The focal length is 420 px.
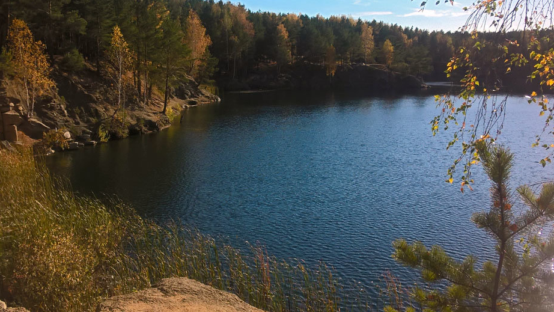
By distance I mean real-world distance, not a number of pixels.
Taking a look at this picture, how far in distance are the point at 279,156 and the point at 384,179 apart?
9.90 m

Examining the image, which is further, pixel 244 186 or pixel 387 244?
pixel 244 186

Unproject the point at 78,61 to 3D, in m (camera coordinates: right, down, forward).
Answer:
(-21.00, -9.97, 42.56)

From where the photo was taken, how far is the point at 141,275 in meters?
13.8

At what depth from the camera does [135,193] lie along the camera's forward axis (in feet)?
79.9

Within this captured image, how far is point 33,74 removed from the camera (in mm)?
33842

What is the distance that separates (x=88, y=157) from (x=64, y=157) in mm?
1843

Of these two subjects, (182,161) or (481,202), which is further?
(182,161)

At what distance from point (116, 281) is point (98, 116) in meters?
33.0

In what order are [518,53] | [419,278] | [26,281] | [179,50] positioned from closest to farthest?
1. [518,53]
2. [26,281]
3. [419,278]
4. [179,50]

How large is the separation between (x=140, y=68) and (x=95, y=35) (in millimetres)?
6093

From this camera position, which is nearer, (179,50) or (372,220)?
(372,220)

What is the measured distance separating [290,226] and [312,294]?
250 inches

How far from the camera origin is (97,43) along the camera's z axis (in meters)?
49.1

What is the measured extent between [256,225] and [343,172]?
11.2 meters

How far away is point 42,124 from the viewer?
3568cm

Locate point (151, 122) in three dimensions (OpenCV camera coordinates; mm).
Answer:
(-14172, -3779, 45937)

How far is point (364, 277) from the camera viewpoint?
50.5 ft

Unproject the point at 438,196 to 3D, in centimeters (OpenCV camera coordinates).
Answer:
(910, 227, 2430)

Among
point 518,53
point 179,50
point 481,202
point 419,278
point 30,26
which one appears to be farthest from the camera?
point 179,50

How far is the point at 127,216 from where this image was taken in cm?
2028

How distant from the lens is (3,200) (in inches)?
726

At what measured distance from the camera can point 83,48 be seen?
52476 millimetres
